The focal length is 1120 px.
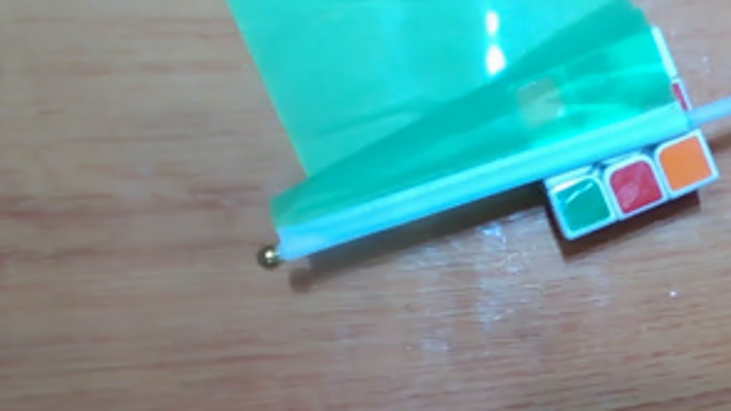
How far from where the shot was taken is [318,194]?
0.378 meters

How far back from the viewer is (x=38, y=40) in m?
0.446

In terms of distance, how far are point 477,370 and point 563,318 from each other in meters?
0.038

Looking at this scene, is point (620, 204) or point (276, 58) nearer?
point (620, 204)

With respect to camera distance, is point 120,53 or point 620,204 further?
point 120,53

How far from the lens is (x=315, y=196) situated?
37.6 centimetres

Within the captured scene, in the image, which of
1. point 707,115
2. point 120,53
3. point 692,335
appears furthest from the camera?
point 120,53

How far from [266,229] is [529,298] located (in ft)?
0.338

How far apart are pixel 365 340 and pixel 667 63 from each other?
0.154 m

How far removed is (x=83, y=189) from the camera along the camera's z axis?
442mm

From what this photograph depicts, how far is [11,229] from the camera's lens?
444 millimetres

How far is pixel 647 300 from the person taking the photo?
0.415m

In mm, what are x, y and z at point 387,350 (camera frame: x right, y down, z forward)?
(8, 55, 426)

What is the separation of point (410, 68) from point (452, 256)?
2.87 inches

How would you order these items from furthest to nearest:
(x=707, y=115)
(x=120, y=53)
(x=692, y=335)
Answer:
1. (x=120, y=53)
2. (x=692, y=335)
3. (x=707, y=115)

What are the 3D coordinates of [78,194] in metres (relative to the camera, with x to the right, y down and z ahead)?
(-0.107, -0.004, 0.442)

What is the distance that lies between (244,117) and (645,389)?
0.184 metres

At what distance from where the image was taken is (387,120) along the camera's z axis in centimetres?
42.8

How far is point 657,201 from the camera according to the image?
0.362m

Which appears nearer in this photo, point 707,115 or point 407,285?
point 707,115

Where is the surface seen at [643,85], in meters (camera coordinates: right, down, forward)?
(0.090, -0.040, 0.360)

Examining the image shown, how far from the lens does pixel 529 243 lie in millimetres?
420

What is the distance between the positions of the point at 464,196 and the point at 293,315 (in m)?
0.096
